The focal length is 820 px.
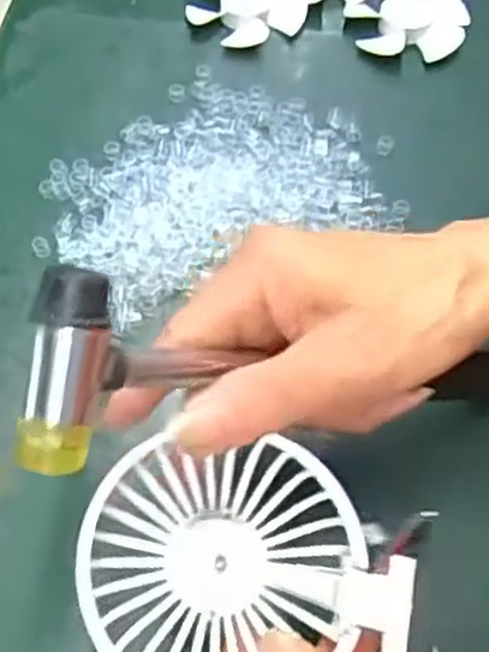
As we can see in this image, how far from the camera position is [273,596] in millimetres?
294

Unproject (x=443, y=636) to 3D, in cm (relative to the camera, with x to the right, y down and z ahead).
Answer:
(7.7, 12.2, 35.0)

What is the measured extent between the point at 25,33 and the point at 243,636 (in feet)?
1.23

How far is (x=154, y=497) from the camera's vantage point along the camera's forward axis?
298 mm

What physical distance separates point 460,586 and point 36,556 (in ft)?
0.57

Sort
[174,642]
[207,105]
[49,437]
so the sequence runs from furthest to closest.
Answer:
[207,105] → [174,642] → [49,437]

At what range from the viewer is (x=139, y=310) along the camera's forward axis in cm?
39.6

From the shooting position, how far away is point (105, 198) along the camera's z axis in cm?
42.5

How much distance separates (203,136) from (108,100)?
0.07m

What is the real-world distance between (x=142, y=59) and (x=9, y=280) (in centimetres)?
17.1

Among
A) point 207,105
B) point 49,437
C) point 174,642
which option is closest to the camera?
point 49,437

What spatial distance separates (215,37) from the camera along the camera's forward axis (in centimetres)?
48.5

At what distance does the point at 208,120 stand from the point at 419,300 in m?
0.23

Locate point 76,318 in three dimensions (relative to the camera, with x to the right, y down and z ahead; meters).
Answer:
(-0.049, -0.002, 0.232)

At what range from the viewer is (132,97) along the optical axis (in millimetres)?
472

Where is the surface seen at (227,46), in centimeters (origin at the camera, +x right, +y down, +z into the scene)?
(-1.1, -16.9, 48.4)

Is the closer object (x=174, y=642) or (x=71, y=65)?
(x=174, y=642)

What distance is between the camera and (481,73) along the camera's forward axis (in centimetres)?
48.6

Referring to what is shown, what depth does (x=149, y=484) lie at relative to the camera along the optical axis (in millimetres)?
298

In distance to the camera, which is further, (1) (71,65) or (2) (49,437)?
(1) (71,65)

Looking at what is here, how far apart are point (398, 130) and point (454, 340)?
22.6cm

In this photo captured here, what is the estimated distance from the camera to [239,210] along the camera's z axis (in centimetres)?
41.4

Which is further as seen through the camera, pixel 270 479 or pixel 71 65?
pixel 71 65
